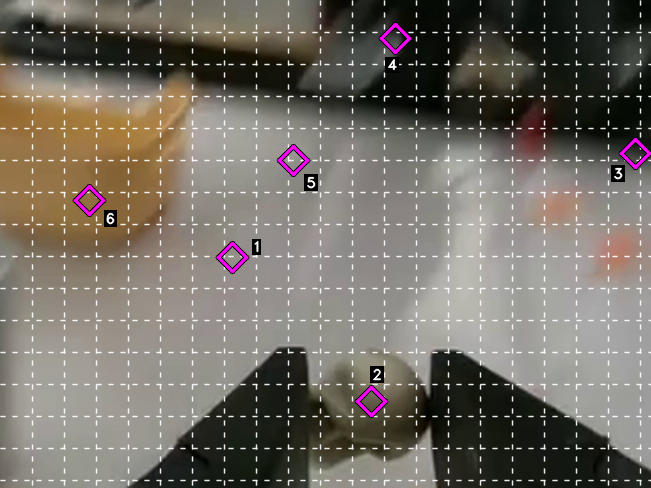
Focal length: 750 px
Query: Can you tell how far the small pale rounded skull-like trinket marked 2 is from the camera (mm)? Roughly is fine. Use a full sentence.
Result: The range from the camera to the small pale rounded skull-like trinket marked 2 is 103 mm.
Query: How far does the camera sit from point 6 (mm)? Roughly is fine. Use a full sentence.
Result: From where the picture was taken, point 6 is about 360 mm away.
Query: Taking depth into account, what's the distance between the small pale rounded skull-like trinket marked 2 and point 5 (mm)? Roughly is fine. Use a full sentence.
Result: The 3D distance between the small pale rounded skull-like trinket marked 2 and point 5 comes to 397 mm.
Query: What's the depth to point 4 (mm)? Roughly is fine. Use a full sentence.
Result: Judging by eye, point 4 is 562 mm from the camera.
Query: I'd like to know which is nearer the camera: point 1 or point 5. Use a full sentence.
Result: Of point 5 and point 1, the one nearer the lens is point 1.
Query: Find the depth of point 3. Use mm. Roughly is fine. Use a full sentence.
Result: The distance between the lens and point 3 is 559 mm.
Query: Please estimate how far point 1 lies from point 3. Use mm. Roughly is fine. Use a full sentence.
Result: A straight line from point 1 to point 3 would be 332 mm long.
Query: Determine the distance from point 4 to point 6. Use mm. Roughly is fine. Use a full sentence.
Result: Taking depth into account, point 4 and point 6 are 293 mm apart.
